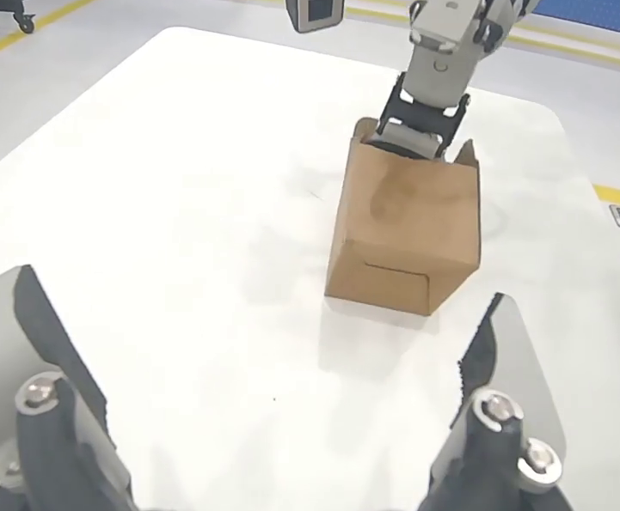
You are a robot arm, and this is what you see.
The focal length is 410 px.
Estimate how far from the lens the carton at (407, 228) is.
0.259 m.
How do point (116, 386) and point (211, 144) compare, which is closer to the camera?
Point (116, 386).
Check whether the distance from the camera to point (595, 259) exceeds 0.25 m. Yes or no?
Yes.
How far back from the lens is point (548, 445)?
0.081 m.
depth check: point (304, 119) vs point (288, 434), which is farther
Point (304, 119).
